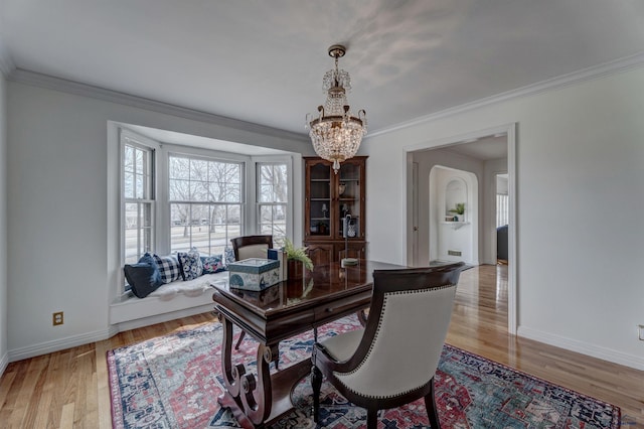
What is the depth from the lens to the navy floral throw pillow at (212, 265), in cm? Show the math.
Edge pixels: (202, 265), (225, 265)
Physical span parallel to the image plane ≈ 32.9 cm
Apparent span = 225 − 202 = 23 px
Focal length ≈ 280 px
Depth = focal length × physical span / apparent span = 280 × 32.9 / 23 = 400.5 cm
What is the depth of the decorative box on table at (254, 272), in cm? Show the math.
Edge pixels: (228, 275), (280, 275)
Physical span parallel to the image plane ≈ 33.0 cm
Apparent span = 280 − 228 = 52 px
Depth = focal length × physical span / apparent span = 280 × 33.0 / 52 = 177.7 cm
